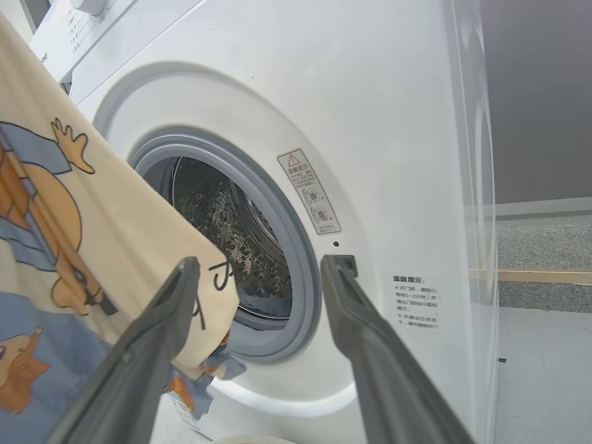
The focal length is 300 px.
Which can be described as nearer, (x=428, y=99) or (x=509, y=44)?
(x=428, y=99)

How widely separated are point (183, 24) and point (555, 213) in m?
1.119

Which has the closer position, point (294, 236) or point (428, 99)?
point (428, 99)

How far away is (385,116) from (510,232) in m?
0.930

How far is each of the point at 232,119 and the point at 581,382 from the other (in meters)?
0.820

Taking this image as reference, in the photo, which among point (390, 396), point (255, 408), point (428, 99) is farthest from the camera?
point (255, 408)

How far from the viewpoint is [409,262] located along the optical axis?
241mm

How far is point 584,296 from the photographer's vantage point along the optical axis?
0.773m

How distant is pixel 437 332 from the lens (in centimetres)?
25.3

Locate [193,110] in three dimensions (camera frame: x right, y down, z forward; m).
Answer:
(-0.107, -0.117, 0.306)

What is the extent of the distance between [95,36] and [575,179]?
1.218 metres

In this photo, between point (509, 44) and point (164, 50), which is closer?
point (164, 50)

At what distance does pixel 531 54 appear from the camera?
0.876 m

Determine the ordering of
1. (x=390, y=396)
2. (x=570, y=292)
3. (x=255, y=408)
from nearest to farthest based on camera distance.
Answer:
(x=390, y=396) → (x=255, y=408) → (x=570, y=292)

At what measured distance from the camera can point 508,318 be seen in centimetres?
82.2

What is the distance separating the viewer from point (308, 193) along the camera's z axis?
280 mm

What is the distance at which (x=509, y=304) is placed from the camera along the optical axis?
84.3 cm

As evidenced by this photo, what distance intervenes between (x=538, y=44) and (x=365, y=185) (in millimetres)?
981

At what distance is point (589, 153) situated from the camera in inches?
35.76

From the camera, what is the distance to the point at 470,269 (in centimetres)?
23.2

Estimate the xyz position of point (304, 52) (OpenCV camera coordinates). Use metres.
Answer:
(0.006, -0.122, 0.218)

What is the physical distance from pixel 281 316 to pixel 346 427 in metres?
0.174

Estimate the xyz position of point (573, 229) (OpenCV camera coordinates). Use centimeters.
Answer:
(75.6, 1.9, 89.2)
